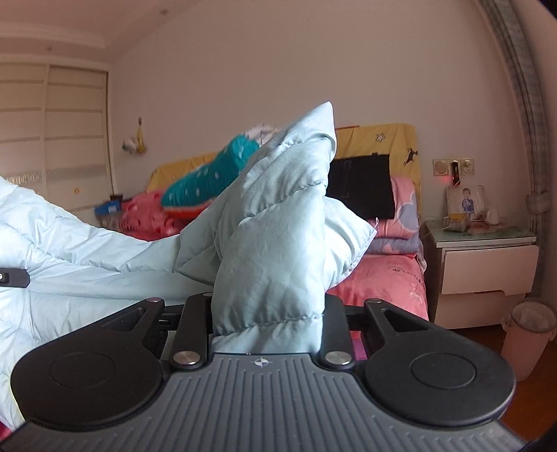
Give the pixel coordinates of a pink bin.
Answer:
(529, 334)

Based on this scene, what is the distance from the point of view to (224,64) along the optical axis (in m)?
1.575

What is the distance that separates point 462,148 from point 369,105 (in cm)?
56.0

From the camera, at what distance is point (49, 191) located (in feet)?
5.958

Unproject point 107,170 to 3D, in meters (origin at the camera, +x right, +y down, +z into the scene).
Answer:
(-1.682, -0.563, 2.391)

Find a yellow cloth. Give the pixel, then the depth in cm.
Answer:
(383, 143), 115.7 cm

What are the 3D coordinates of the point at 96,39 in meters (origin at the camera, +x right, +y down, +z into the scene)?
(-1.739, -1.902, 1.747)

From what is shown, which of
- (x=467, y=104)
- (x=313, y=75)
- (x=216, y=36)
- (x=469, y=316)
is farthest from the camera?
(x=216, y=36)

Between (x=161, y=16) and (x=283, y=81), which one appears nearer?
(x=283, y=81)

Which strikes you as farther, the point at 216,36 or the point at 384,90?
the point at 216,36

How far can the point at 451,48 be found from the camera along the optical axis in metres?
0.904

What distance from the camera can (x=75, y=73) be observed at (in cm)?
189.7

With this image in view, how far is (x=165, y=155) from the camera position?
77.88 inches

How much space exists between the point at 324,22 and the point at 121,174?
2.237 meters

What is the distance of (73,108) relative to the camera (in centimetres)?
197.4

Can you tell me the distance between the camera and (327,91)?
51.73 inches

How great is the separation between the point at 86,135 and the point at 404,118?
9.248 feet

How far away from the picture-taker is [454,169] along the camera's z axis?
1071mm

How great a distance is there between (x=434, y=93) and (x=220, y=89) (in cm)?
135.8

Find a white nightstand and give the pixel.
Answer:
[487,264]
